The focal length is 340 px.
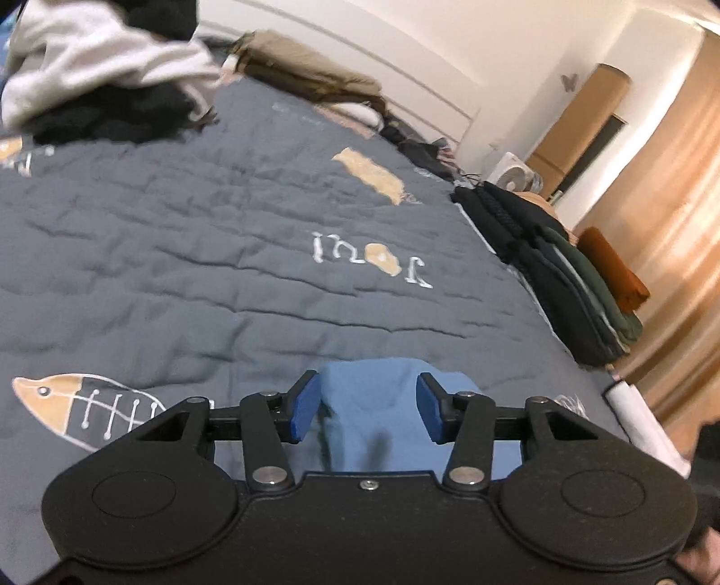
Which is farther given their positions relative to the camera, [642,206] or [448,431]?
[642,206]

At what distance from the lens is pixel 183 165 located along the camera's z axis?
36.1cm

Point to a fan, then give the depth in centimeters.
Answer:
(513, 177), 174.2 centimeters

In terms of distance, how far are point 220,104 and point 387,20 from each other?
118.0 cm

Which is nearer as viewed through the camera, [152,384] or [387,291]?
[152,384]

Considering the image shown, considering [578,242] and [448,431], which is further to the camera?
[578,242]

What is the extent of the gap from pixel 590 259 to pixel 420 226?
1.401 feet

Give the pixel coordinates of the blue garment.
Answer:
(373, 396)

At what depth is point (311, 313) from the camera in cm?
31.6

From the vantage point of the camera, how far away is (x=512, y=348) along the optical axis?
0.531 metres

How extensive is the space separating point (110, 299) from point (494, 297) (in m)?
0.633

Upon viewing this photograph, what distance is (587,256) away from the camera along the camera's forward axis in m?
0.690

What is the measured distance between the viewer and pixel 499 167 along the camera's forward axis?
1.692 m

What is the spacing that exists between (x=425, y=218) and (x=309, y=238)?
1.454ft

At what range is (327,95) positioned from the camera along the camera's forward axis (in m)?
1.166

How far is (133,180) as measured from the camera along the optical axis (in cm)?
28.6

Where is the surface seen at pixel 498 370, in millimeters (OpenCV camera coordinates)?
(184, 103, 450)

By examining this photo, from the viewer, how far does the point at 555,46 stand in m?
1.451

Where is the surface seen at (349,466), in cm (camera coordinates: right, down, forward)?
(-1.2, 10.3, 18.8)
